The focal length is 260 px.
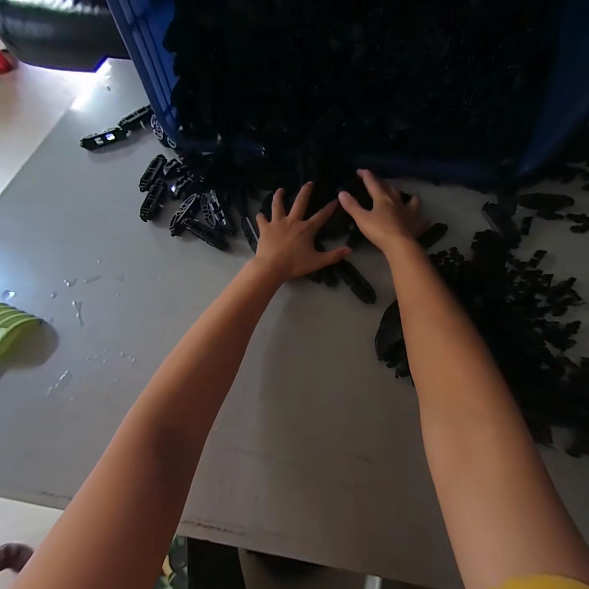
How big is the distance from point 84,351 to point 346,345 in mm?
335

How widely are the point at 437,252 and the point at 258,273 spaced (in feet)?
0.881

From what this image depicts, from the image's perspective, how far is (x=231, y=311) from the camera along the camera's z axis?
0.270 meters

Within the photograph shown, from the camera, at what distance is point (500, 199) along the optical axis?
398 millimetres

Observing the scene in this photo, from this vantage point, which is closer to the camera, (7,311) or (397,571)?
(397,571)

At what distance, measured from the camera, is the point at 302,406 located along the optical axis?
0.307 metres

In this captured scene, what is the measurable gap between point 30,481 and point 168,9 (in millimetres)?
636

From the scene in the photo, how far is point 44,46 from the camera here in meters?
0.924

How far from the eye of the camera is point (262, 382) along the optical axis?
0.314 metres

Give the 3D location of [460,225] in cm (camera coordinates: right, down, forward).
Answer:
(25.7, -10.7, 40.2)

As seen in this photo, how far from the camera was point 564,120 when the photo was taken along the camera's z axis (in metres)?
0.337

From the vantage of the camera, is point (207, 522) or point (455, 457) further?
point (207, 522)

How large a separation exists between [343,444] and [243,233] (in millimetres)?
308

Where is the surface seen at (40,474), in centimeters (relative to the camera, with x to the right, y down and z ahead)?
(-29.7, 21.0, 30.3)

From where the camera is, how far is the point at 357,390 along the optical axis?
1.026ft

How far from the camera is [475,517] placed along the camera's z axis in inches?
6.48

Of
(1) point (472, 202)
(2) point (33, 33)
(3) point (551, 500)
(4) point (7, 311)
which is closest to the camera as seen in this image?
(3) point (551, 500)

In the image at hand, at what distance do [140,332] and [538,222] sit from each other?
605 mm

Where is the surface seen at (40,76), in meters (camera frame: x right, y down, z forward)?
(-1.489, -1.279, 1.524)

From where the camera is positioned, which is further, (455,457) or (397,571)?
(397,571)

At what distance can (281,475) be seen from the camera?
0.918ft

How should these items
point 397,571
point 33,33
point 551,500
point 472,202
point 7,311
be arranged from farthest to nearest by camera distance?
point 33,33 → point 472,202 → point 7,311 → point 397,571 → point 551,500

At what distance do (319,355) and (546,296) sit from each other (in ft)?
1.056
